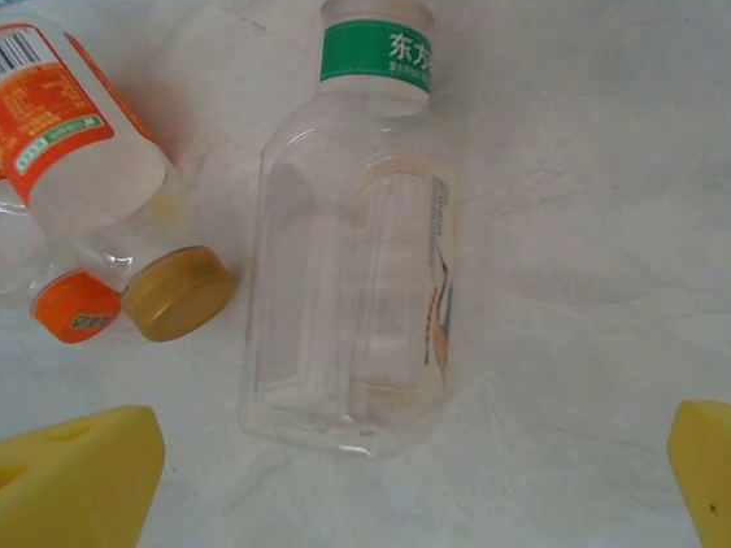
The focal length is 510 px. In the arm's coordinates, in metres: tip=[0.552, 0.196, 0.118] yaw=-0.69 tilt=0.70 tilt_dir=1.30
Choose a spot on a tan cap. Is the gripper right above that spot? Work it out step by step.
Tan cap: at (179, 295)
Spot straight below the gripper: (501, 379)
Error right in the picture: about -0.114 m
Error up in the picture: about 0.031 m
Picture right, in the arm's axes = (cos(yaw), sin(yaw)) = (cos(-0.69), sin(-0.69)) = (0.771, -0.637)
Picture up, in the arm's axes = (-sin(yaw), cos(yaw)) = (0.637, 0.771)
Move = error right * picture right + error up * picture up = -0.114 * (0.771, -0.637) + 0.031 * (0.637, 0.771) = (-0.068, 0.097) m
Target = tip + move = (0.552, 0.196) + (-0.068, 0.097) = (0.484, 0.293) m
Length of the move = sqrt((-0.068)^2 + 0.097^2) = 0.118 m
Lined up (within 0.02 m)? 0.118 >= 0.02, so no
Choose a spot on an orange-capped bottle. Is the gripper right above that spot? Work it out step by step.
Orange-capped bottle: at (74, 308)
Spot straight below the gripper: (501, 379)
Error right in the picture: about -0.183 m
Error up in the picture: about 0.028 m
Picture right, in the arm's axes = (cos(yaw), sin(yaw)) = (cos(-0.69), sin(-0.69)) = (0.771, -0.637)
Picture up, in the arm's axes = (-sin(yaw), cos(yaw)) = (0.637, 0.771)
Move = error right * picture right + error up * picture up = -0.183 * (0.771, -0.637) + 0.028 * (0.637, 0.771) = (-0.123, 0.138) m
Target = tip + move = (0.552, 0.196) + (-0.123, 0.138) = (0.429, 0.334) m
Length of the move = sqrt((-0.123)^2 + 0.138^2) = 0.185 m
Lined up (within 0.02 m)? 0.185 >= 0.02, so no
